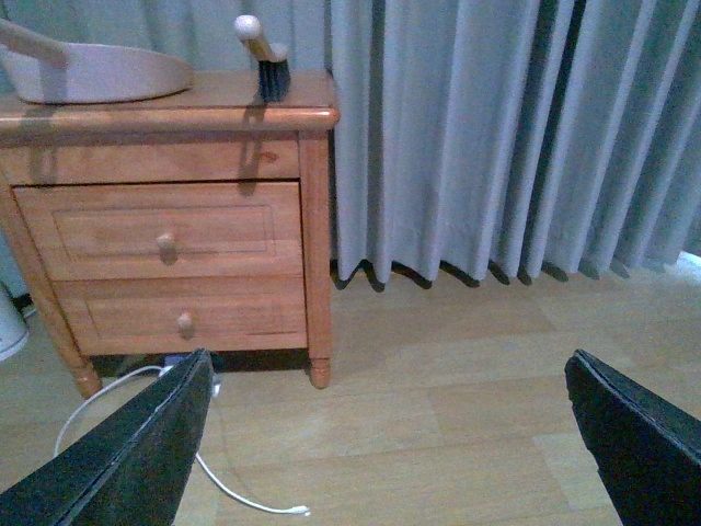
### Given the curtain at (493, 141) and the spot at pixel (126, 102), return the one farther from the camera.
The curtain at (493, 141).

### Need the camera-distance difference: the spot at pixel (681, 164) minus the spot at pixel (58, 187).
32.6 cm.

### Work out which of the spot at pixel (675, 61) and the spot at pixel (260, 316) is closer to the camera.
The spot at pixel (260, 316).

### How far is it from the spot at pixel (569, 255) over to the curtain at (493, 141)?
31.2 cm.

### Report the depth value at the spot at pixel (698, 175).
88.6 cm.

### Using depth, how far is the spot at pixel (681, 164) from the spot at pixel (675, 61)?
21.0 cm.

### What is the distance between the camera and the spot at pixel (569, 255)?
95.9 cm.

